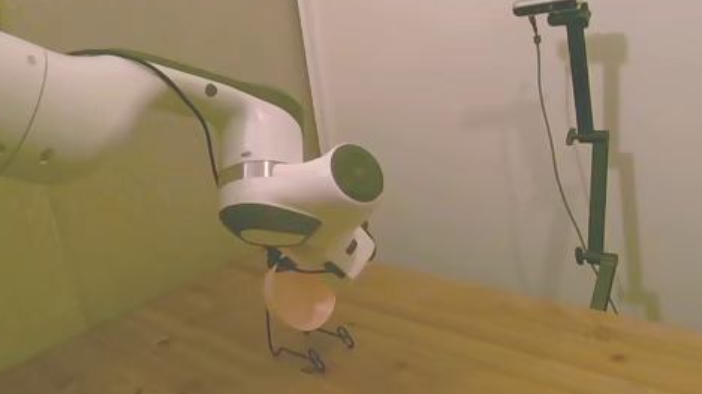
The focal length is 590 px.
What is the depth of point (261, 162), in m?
0.62
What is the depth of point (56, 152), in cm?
45.4
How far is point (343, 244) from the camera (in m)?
0.74
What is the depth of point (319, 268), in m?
0.80
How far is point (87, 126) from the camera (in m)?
0.47
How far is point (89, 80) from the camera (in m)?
0.48
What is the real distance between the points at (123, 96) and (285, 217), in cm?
20.2
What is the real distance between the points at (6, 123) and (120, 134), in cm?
8.8
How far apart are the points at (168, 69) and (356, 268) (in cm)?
33.9
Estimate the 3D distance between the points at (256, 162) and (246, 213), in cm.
5.5
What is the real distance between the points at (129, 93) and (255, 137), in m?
0.15
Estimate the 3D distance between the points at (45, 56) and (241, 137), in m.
0.22
